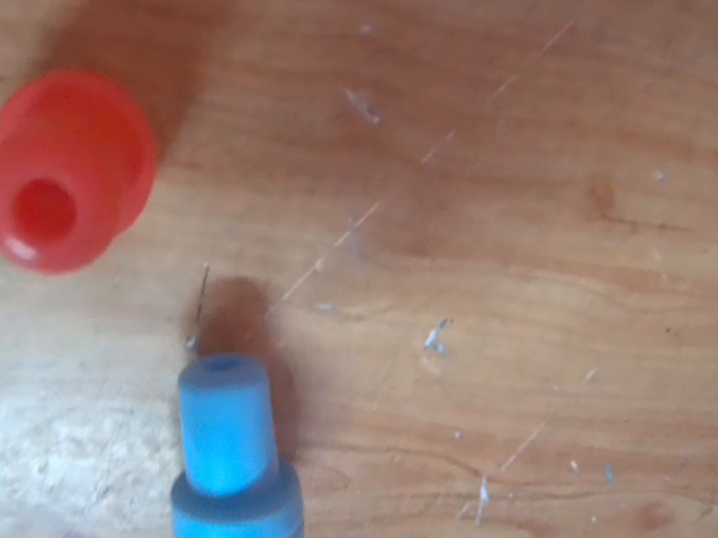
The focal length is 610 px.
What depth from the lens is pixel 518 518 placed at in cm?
16.2

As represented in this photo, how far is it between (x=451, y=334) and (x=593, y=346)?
0.03m

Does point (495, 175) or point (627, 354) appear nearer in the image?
point (495, 175)

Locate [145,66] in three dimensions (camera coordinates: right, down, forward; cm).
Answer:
(-3.7, -3.3, 10.1)

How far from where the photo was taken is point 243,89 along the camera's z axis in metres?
0.11

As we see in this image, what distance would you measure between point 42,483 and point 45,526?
0.01 metres

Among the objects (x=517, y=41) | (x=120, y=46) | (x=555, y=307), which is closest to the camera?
(x=120, y=46)

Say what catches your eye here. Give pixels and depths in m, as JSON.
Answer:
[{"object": "blue stamp", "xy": [232, 482], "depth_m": 0.114}]

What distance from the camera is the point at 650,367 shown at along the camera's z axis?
156 mm

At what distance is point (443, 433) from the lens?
0.15 metres

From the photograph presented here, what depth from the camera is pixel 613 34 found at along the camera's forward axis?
0.12 metres

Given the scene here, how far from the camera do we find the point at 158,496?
0.13m

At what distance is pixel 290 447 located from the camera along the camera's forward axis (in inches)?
5.37

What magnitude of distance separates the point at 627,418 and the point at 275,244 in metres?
0.09

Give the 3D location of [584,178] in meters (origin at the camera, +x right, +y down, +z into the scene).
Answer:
(0.042, -0.017, 0.134)

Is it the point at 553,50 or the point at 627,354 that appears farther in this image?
the point at 627,354

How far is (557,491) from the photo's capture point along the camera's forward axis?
0.532ft
